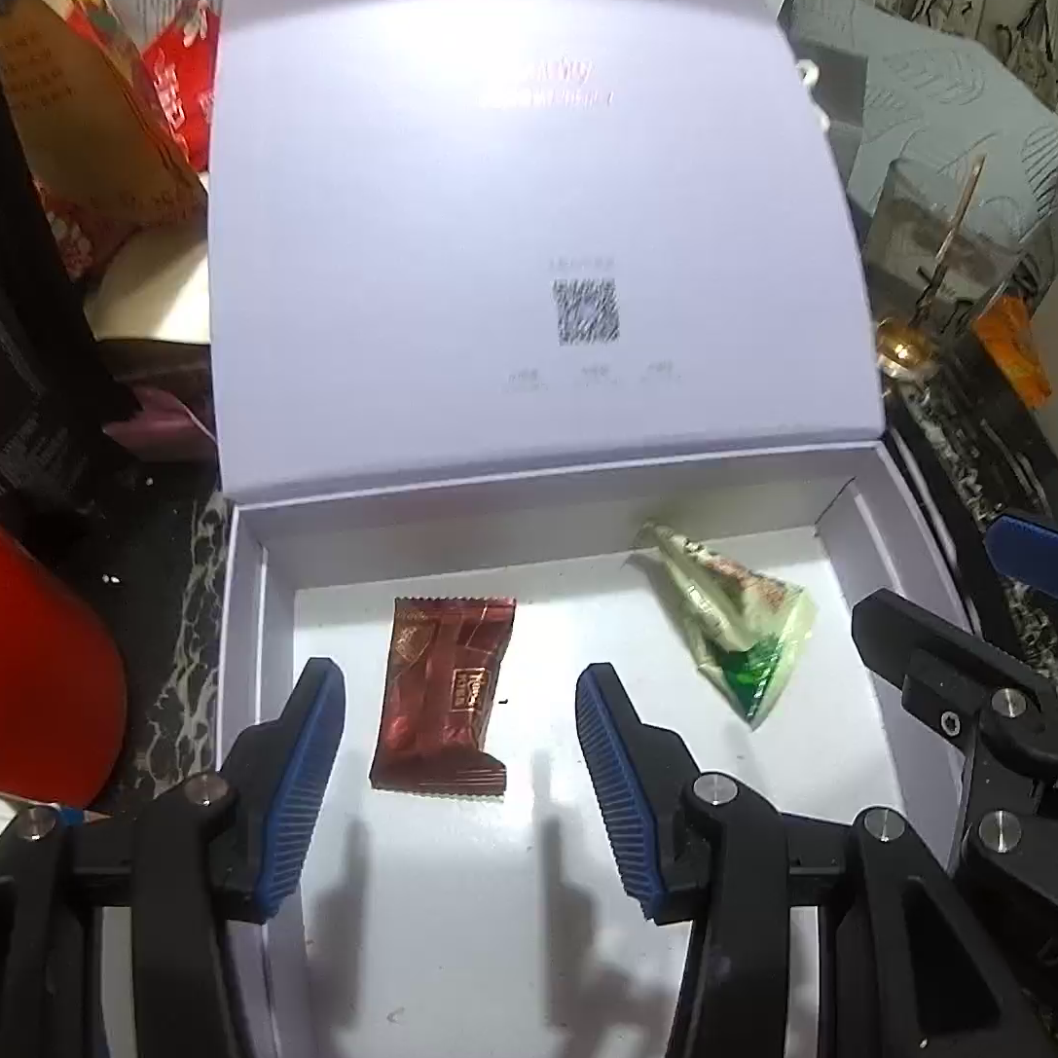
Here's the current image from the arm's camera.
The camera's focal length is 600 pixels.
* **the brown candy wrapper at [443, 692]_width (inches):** 1.4
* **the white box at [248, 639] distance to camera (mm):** 162
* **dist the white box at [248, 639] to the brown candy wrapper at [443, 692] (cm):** 6.2
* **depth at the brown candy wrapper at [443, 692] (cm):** 18.2
